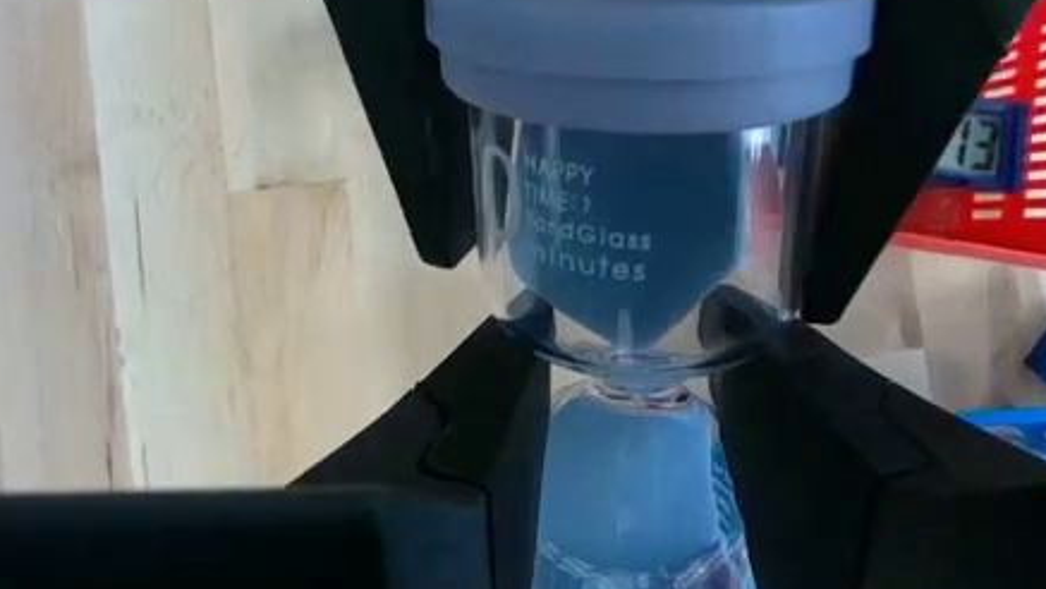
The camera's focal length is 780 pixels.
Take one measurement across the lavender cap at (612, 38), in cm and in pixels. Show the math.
Physical size ≈ 3.9 cm
Endpoints: (429, 38), (870, 38)
Size in pixels = 870 - 429 = 441 px
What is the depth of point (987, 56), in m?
0.069
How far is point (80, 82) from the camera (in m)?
0.292
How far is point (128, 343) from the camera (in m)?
0.287
